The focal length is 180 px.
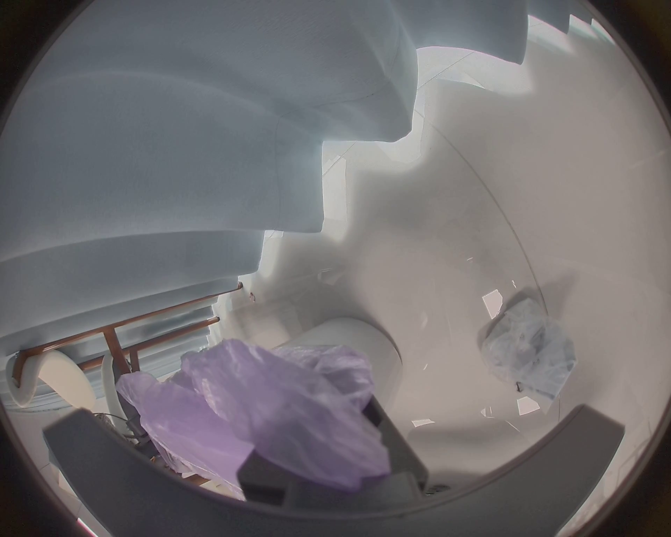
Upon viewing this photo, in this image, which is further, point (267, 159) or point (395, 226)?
point (395, 226)

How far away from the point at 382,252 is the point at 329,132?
17.6 cm

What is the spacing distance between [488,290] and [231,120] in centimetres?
34.2

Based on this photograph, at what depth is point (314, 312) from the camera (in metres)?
0.348

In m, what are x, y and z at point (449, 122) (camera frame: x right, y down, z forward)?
(0.150, -0.192, 0.171)

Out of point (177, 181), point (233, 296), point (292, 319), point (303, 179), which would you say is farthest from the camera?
point (233, 296)

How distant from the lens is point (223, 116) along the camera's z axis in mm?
122

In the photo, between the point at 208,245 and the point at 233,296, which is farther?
the point at 233,296

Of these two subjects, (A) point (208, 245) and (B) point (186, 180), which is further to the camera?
(A) point (208, 245)

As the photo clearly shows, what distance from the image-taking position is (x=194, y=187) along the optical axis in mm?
123

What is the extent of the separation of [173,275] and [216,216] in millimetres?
189

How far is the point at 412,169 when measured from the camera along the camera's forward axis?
8.36 inches

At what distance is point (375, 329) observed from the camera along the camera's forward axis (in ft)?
0.882

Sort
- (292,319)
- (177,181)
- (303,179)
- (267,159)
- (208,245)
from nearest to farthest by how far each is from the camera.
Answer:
(177,181) < (267,159) < (303,179) < (208,245) < (292,319)

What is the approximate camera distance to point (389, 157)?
0.226 m

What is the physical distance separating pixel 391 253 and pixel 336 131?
0.177 meters

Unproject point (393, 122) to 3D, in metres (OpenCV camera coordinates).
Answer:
(0.060, -0.149, 0.147)

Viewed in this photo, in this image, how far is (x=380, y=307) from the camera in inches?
10.58

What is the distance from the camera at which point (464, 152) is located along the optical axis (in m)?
0.170

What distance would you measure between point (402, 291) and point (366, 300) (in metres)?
0.061

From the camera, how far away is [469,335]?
7.86 inches

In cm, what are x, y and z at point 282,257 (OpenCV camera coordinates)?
(-10.9, -2.4, 37.2)

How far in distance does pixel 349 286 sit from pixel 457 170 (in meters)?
0.229
